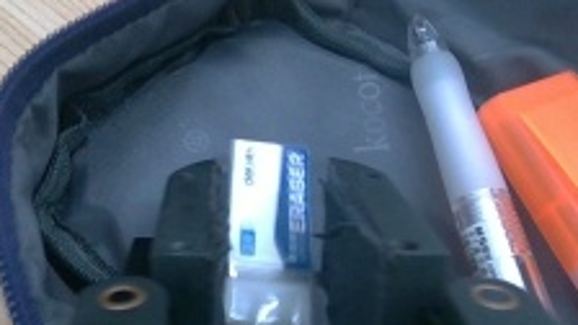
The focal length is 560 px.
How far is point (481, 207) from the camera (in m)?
0.11
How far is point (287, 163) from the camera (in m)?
0.10
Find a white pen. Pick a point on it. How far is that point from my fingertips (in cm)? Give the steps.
Where the fingertips would meet: at (270, 207), depth ~ 11.2 cm
White pen: at (486, 220), depth ~ 11.1 cm
Ahead = object depth - fingertip depth = 11.1 - 11.2 = -0.1 cm
Right of the fingertips ~ 4.3 cm
Down from the fingertips ~ 0.3 cm
Total distance = sqrt(ahead**2 + right**2 + down**2) = sqrt((-0.1)**2 + 4.3**2 + 0.3**2) = 4.3 cm
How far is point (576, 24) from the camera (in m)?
0.13
